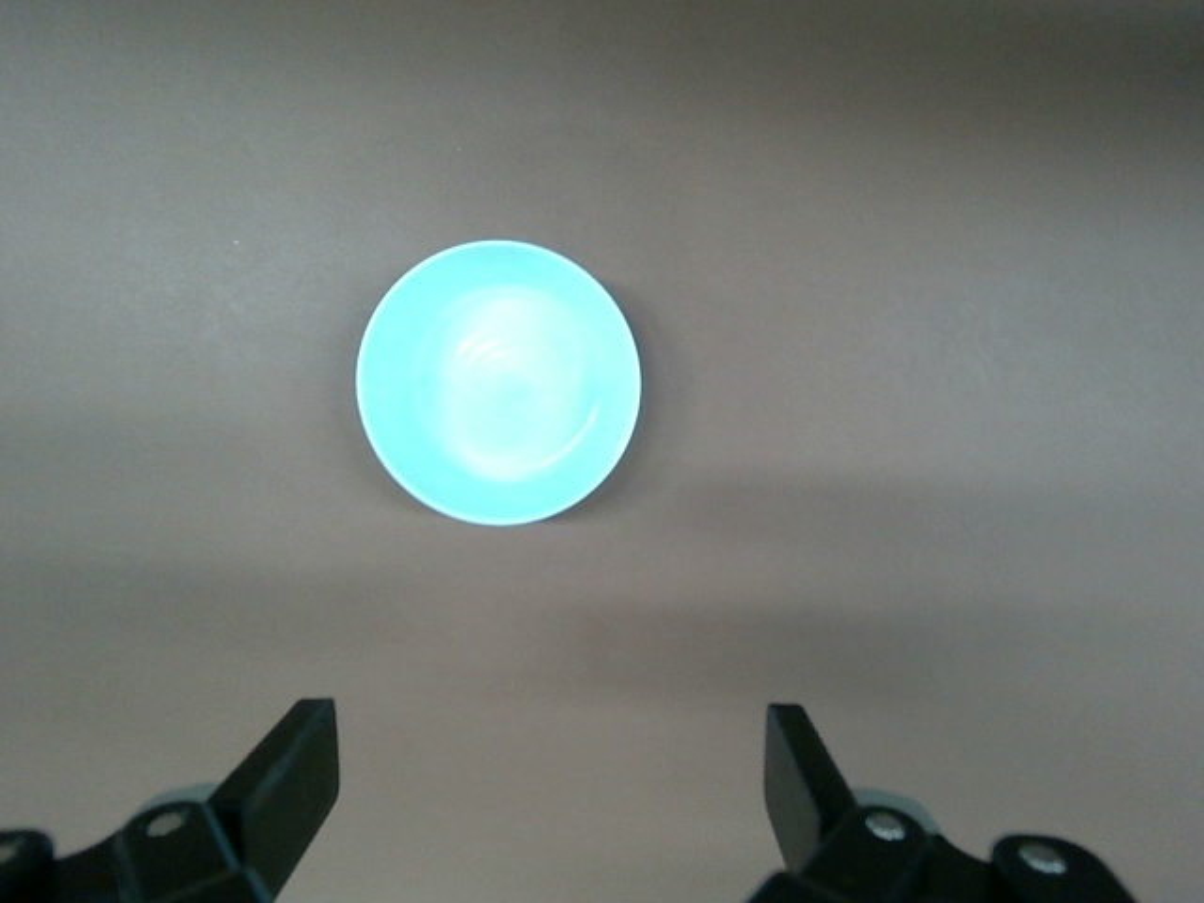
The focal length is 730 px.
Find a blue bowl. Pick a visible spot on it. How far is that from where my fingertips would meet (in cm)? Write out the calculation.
Where the fingertips would meet: at (558, 719), depth ≈ 16.4 cm
Blue bowl: at (499, 362), depth ≈ 34.0 cm
Forward = object depth - fingertip depth = 34.0 - 16.4 = 17.6 cm
Right of the fingertips ≈ -3.9 cm
Down from the fingertips ≈ -10.3 cm
Distance = √(forward² + right² + down²) = √(17.6² + (-3.9)² + (-10.3)²) = 20.8 cm
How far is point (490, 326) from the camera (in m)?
0.34
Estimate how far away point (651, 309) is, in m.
0.35
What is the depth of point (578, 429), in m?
0.34
